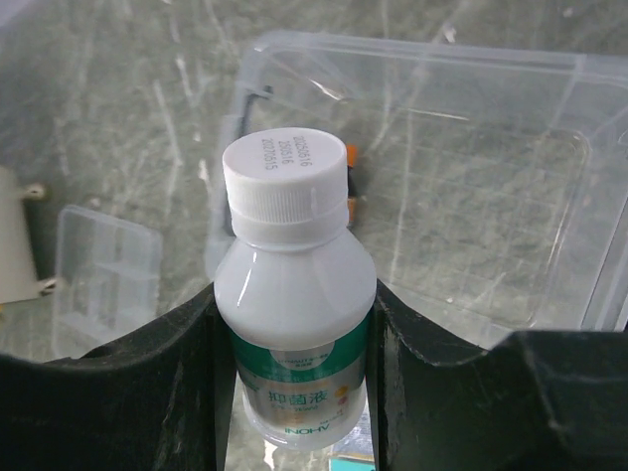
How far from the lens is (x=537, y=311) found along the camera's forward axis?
28.1cm

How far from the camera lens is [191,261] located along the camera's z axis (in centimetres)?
42.6

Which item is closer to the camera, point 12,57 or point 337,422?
point 337,422

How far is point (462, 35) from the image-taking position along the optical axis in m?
0.290

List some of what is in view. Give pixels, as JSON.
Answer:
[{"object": "clear box", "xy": [473, 148]}]

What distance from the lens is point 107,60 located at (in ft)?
1.517

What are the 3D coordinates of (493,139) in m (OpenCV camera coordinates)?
(0.133, -0.071, 0.286)

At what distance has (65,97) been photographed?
19.73 inches

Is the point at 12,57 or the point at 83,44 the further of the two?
the point at 12,57

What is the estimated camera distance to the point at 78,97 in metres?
0.489

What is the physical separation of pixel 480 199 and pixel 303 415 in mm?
232

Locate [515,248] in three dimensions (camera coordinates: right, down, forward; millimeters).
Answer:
(149, 10, 285)

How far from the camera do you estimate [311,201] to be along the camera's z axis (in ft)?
0.296

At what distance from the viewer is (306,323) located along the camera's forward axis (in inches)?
3.89

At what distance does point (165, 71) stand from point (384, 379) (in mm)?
430

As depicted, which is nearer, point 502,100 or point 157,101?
point 502,100

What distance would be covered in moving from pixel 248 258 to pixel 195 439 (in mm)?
43

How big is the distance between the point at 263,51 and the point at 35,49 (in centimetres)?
47.2
